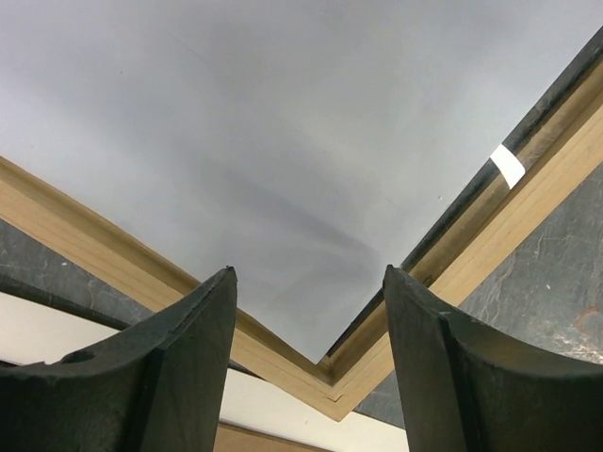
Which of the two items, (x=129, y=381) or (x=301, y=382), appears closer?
(x=129, y=381)

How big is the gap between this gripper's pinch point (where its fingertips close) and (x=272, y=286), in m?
0.036

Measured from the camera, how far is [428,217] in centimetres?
16.6

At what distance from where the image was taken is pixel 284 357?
17.9 cm

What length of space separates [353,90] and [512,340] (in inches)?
4.10

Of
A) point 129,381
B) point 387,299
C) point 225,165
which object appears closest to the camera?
point 129,381

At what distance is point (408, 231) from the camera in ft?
0.552

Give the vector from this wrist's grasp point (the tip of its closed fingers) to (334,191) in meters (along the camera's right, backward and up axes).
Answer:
(0.010, -0.016, 0.033)

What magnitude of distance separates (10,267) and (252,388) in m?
0.125

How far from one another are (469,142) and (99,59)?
5.65 inches

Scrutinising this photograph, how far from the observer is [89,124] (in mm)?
163

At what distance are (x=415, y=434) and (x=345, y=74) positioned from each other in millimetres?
120

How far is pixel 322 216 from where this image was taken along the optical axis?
0.553 ft

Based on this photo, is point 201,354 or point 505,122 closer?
point 201,354

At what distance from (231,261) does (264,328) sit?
1.37 inches

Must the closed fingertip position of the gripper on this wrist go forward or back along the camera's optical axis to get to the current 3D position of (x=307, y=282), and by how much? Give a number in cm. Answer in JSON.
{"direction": "forward", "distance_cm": 2.9}

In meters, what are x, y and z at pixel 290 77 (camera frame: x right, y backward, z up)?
(-0.004, -0.152, 0.055)

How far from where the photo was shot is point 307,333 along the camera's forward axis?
18.6cm

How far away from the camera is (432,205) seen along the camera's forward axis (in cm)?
16.4

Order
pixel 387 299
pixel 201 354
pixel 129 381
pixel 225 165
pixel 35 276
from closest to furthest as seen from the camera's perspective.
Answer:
pixel 129 381 → pixel 201 354 → pixel 387 299 → pixel 225 165 → pixel 35 276

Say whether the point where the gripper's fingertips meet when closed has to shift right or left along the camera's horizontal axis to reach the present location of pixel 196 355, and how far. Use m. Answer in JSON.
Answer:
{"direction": "left", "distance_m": 0.028}

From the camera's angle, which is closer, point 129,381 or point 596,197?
point 129,381

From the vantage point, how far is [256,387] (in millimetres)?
200

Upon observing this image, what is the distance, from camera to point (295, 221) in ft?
0.558

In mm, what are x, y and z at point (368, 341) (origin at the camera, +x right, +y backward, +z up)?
(29, -177, -50)

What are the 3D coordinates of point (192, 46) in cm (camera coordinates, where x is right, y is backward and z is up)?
(-4.0, -15.1, 6.6)

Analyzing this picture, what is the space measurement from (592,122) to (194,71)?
143 mm
